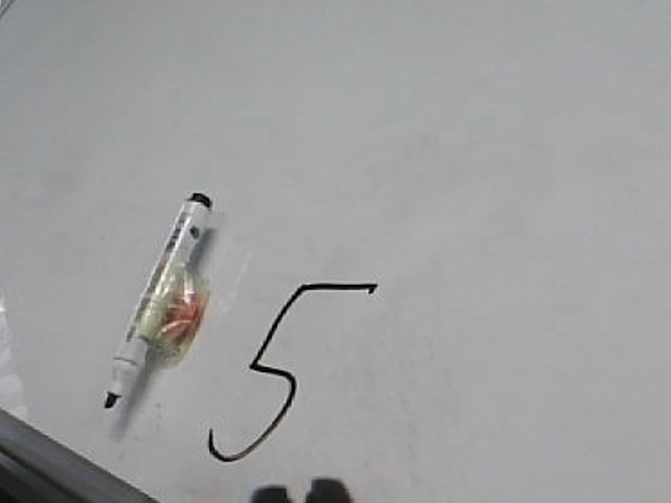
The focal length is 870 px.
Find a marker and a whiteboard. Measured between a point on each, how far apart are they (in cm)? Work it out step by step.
Marker: at (192, 222), depth ≈ 49.5 cm
Whiteboard: at (569, 126), depth ≈ 39.7 cm
Offset in the image plane ≈ 18.6 cm
Depth offset = 49.5 − 39.7 = 9.8 cm
Total distance = √(offset in the image plane² + depth offset²) = √(18.6² + 9.8²) = 21.0 cm
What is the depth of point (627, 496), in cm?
30.5
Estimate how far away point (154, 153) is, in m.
0.599
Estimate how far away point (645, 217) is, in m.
0.352
